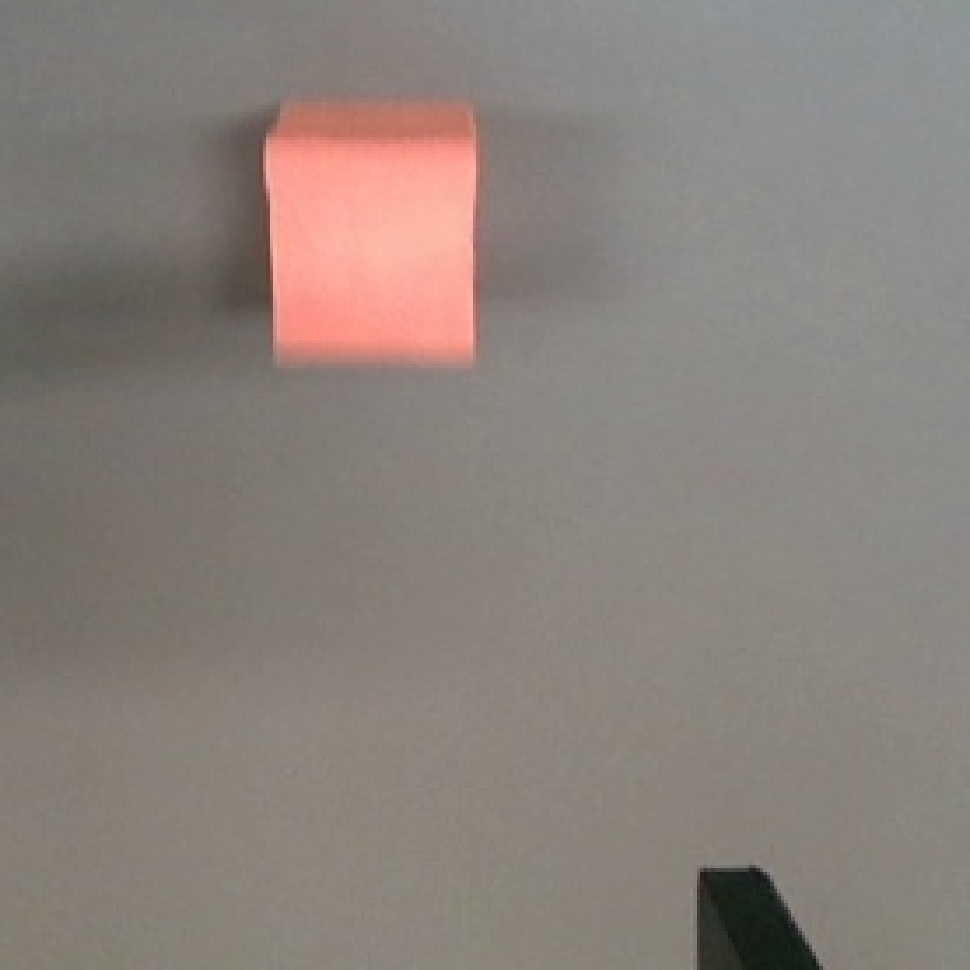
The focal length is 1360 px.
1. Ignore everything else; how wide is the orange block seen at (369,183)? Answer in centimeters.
Around 5.7 cm, I'd say.
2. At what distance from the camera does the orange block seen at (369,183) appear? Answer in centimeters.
It's 38.3 cm away.
